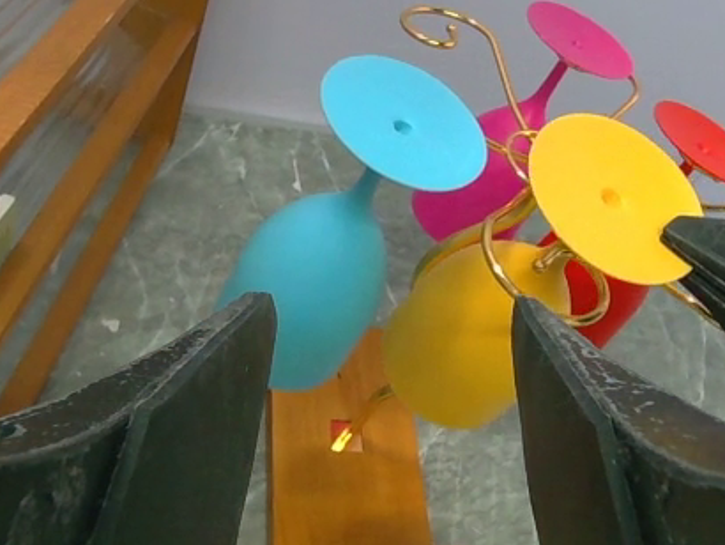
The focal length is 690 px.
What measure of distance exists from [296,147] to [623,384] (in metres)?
0.702

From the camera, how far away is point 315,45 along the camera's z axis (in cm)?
73.7

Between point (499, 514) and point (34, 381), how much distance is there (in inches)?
14.64

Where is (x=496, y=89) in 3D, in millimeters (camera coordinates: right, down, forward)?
(164, -225, 827)

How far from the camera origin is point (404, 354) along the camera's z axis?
35.6 cm

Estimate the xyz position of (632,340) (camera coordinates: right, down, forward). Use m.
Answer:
(0.310, 0.078, 0.778)

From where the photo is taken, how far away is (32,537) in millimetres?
62

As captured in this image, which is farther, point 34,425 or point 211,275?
point 211,275

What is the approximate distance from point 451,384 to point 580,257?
12.3cm

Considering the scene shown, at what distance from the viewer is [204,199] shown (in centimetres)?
68.1

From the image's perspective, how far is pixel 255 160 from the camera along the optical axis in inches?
29.12

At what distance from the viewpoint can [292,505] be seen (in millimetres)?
509

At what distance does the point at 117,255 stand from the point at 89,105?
15.6 cm

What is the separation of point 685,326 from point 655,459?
849 mm

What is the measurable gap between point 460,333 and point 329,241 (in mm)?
73

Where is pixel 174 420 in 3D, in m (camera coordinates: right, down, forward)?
(-0.024, 0.019, 0.092)

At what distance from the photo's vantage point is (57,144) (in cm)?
45.6

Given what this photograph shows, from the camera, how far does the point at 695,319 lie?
84.7 centimetres

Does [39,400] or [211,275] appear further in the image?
[211,275]

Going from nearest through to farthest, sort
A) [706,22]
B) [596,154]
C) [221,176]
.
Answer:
[596,154] < [221,176] < [706,22]

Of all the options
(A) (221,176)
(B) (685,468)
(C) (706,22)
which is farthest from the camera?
(C) (706,22)

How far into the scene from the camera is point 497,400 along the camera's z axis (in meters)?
0.330

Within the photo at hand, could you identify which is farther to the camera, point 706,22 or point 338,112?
point 706,22
